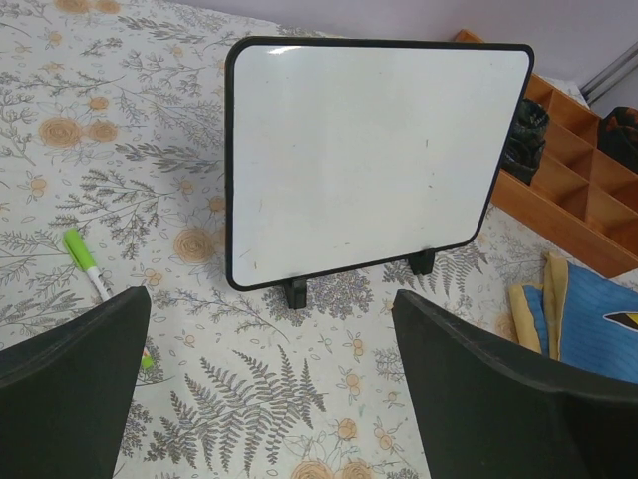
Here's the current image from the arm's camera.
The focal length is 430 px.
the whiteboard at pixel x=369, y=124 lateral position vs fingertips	right 7.6 cm
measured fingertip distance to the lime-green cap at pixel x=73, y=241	29.1 cm
